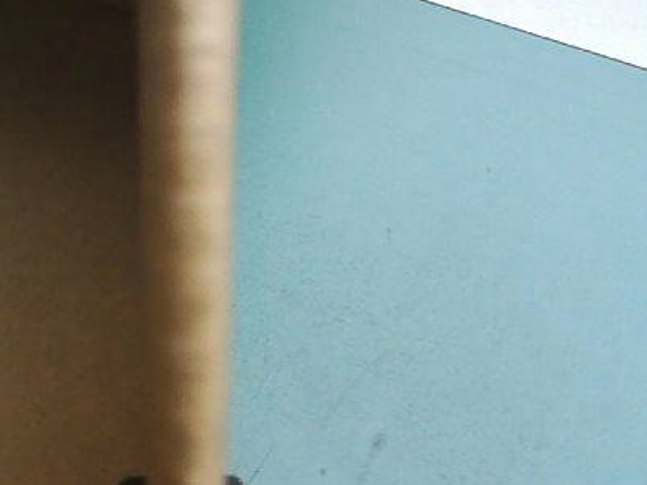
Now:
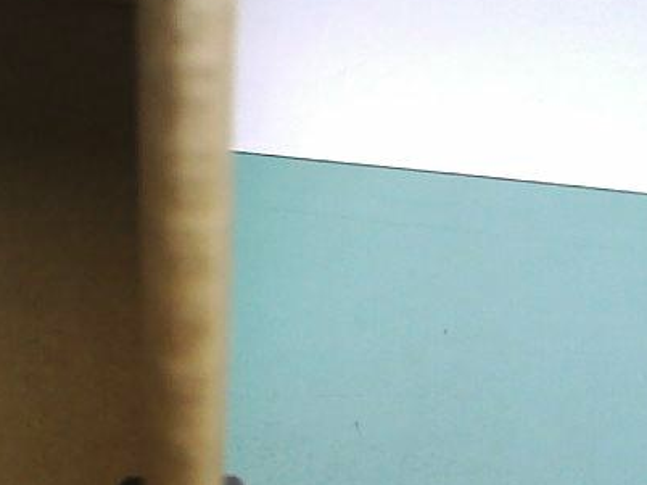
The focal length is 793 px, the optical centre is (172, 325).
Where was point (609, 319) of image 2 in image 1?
[636, 185]
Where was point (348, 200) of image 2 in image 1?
[426, 35]
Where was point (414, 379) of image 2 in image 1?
[448, 202]
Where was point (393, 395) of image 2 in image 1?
[426, 211]
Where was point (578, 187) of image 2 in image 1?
[643, 65]
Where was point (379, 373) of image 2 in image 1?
[417, 191]
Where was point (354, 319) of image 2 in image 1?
[407, 142]
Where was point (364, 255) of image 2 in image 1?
[429, 87]
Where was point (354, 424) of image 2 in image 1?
[385, 229]
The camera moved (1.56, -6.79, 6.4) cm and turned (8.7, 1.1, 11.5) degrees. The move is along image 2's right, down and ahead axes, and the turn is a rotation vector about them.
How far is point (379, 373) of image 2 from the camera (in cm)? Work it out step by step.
Match in image 1: (417, 191)
Lens distortion: small
Without the rotation = (417, 191) rotated by (-8.7, -1.1, -11.5) degrees = (377, 269)
Parallax in y = 269 − 373 = -104 px
Pixels from centre = 269 − 325 = -56 px
Depth = (focal length × move down − pixels from centre × move ahead) ÷ parallax = (793 × (-6.79) − (-56) × 6.4) ÷ (-104) = (-5384.47 − (-358.4)) ÷ (-104) = -5026.07 ÷ (-104) = 48.3 cm
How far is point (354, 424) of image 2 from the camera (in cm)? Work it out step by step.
Match in image 1: (385, 229)
Lens distortion: small
Without the rotation = (385, 229) rotated by (-8.7, -1.1, -11.5) degrees = (356, 311)
Parallax in y = 311 − 424 = -113 px
Pixels from centre = 311 − 325 = -14 px
Depth = (focal length × move down − pixels from centre × move ahead) ÷ parallax = (793 × (-6.79) − (-14) × 6.4) ÷ (-113) = (-5384.47 − (-89.6)) ÷ (-113) = -5294.87 ÷ (-113) = 46.9 cm
